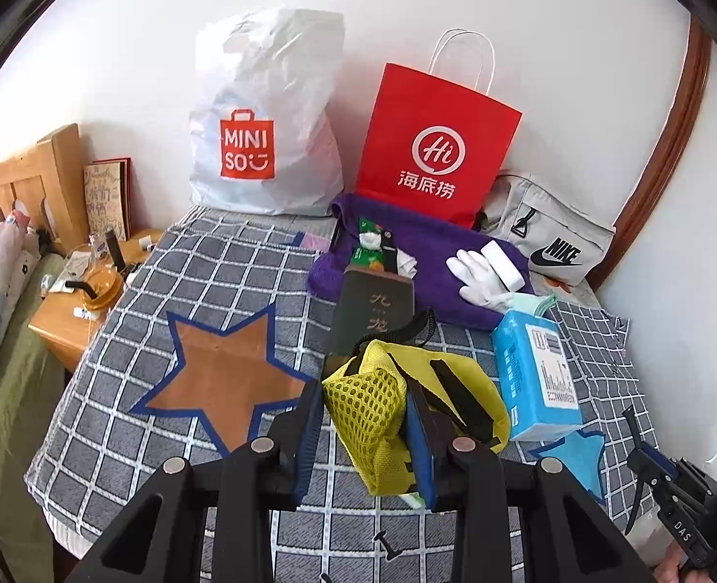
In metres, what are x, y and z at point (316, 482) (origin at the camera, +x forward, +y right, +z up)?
(0.212, -0.036, -0.159)

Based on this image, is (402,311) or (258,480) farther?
(402,311)

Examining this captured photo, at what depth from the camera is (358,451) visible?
0.334ft

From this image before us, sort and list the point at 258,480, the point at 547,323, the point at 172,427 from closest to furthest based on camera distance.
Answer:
the point at 258,480 < the point at 172,427 < the point at 547,323

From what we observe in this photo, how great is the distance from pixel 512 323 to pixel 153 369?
16.13 inches

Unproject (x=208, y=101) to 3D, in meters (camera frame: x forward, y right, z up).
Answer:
(0.311, -0.206, 0.267)

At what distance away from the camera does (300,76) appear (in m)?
0.29

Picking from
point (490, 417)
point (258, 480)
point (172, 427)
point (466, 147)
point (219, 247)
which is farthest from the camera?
point (466, 147)

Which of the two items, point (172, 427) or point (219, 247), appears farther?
point (219, 247)

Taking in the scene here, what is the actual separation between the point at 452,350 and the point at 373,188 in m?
0.30

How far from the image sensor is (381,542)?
7.22 inches

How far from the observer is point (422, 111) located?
0.38 m

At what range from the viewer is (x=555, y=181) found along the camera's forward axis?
1.803 feet

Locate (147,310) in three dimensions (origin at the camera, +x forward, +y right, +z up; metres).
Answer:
(0.281, -0.244, -0.018)

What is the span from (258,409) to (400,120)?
429mm

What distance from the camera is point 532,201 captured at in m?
0.48

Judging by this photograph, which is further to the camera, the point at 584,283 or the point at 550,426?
the point at 584,283

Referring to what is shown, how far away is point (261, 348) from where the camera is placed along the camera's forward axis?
0.29 m

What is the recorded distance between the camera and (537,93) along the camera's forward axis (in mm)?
421

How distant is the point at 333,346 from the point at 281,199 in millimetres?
271

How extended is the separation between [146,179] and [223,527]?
0.78m

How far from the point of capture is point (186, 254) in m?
0.35

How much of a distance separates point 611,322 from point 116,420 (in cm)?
86.8
